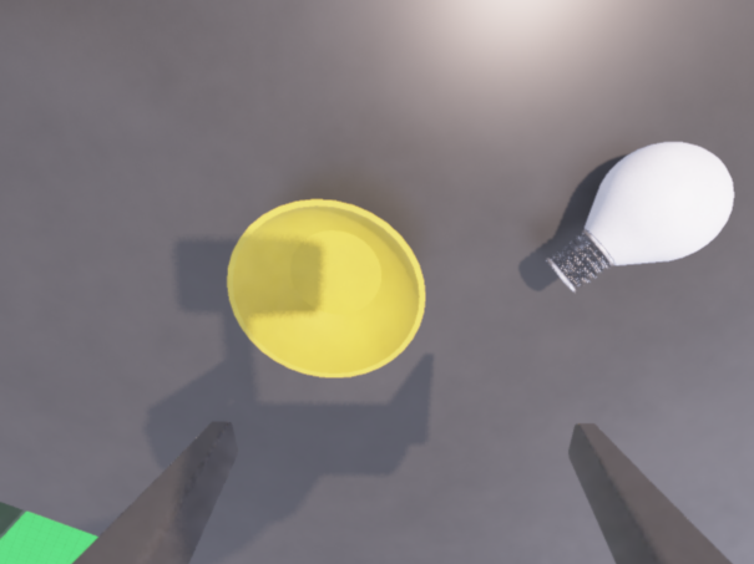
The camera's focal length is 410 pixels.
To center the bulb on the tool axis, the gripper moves 115mm right and 52mm up.
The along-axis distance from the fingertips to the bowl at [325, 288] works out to 141mm.
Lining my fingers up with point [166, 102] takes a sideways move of 129mm left.
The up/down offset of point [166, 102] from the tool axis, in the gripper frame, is 97mm up.
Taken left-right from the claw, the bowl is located 50mm left.
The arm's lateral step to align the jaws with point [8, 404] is 308mm left.
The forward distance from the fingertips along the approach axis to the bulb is 90mm.
